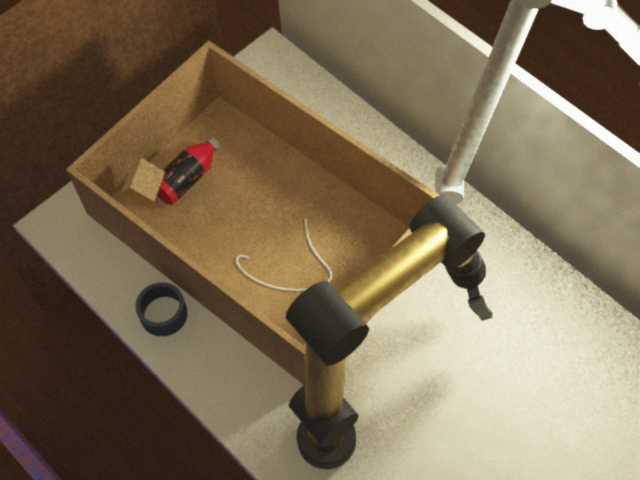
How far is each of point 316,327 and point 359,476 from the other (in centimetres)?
53.0

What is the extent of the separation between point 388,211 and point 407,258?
570 mm

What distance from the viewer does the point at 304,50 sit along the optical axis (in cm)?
239.2

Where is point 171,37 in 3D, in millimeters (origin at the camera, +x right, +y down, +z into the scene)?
(-356, -486, 2495)

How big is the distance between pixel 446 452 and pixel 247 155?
0.748m

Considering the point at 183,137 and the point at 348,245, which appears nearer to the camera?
the point at 348,245

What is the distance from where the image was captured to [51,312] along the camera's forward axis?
2.867m

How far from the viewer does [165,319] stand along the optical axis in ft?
6.609

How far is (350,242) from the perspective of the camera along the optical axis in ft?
6.813

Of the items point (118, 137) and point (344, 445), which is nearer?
point (344, 445)

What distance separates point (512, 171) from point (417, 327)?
1.187ft

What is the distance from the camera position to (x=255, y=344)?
1965 millimetres

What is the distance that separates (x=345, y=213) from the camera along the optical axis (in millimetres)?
2109

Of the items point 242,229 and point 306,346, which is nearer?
point 306,346

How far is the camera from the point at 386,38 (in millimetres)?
2072

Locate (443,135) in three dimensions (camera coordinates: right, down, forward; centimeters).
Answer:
(25.6, -21.7, 215.7)

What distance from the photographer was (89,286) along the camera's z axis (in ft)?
6.744
